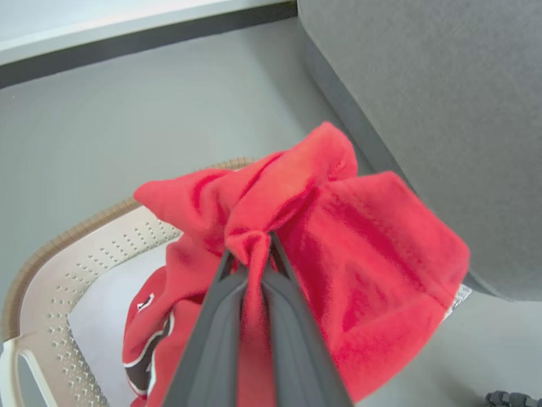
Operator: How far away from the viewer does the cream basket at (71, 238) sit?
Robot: That's 22.2 cm.
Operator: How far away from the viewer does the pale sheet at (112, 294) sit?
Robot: That's 29.2 cm.
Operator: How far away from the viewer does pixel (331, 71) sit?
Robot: That's 42.2 cm.
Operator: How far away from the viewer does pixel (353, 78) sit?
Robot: That's 39.5 cm.
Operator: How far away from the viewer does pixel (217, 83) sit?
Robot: That's 50.9 cm.
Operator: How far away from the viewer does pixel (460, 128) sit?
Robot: That's 31.2 cm.
